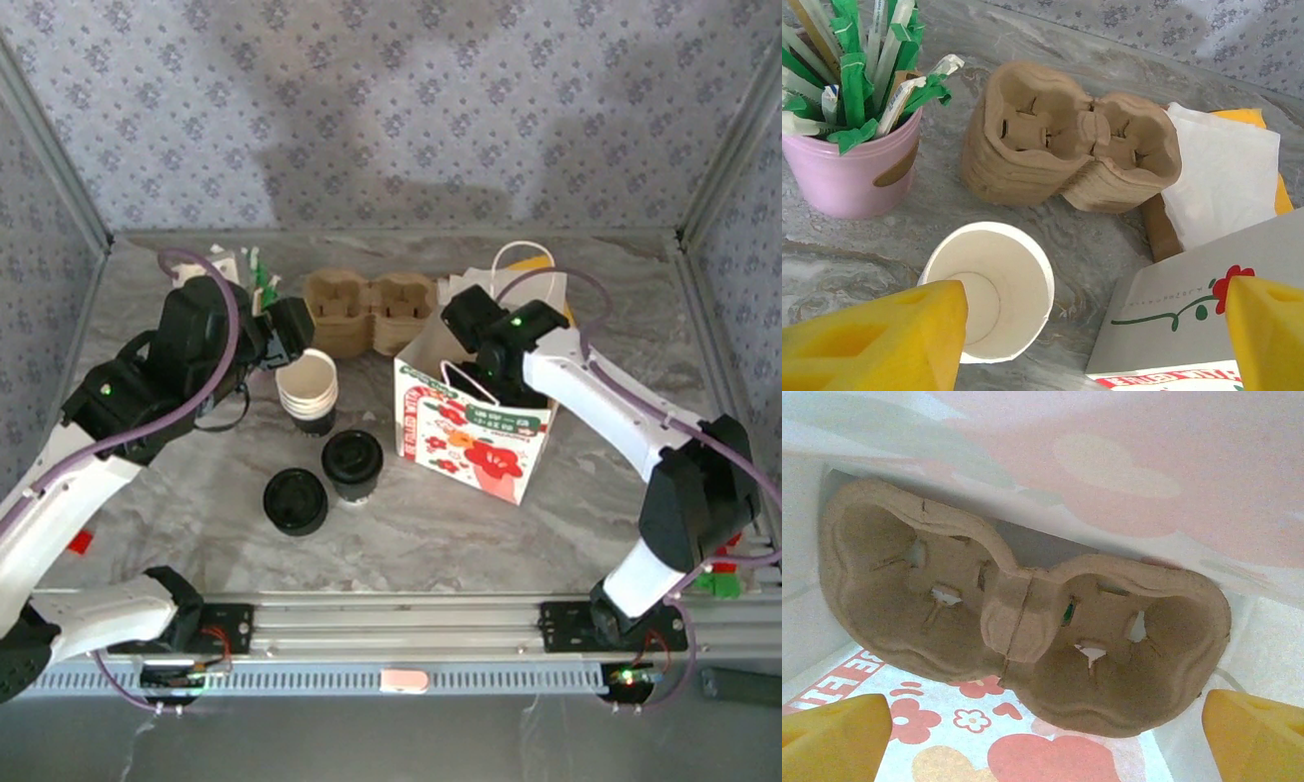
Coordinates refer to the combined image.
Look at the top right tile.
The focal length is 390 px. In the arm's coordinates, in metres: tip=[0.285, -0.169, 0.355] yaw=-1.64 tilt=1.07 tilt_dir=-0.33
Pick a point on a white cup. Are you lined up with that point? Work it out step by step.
White cup: pixel (987, 290)
Going straight down, the gripper lands at: (935, 368)
Offset right in the image ~ 0.027 m
Offset up in the image ~ 0.061 m
Image right, in the arm's axes = (cos(yaw), sin(yaw)) = (cos(-1.64), sin(-1.64)) = (-0.069, -0.998)
Image up, in the arm's axes = (-sin(yaw), cos(yaw)) = (0.998, -0.069)
Move = offset right * image right + offset up * image up = 0.027 * (-0.069, -0.998) + 0.061 * (0.998, -0.069) = (0.059, -0.031) m
Target = tip + move = (0.285, -0.169) + (0.059, -0.031) = (0.344, -0.200) m
Length of the move = sqrt(0.059**2 + (-0.031)**2) = 0.067 m
Lined up (within 0.02 m)? 0.067 >= 0.02, so no
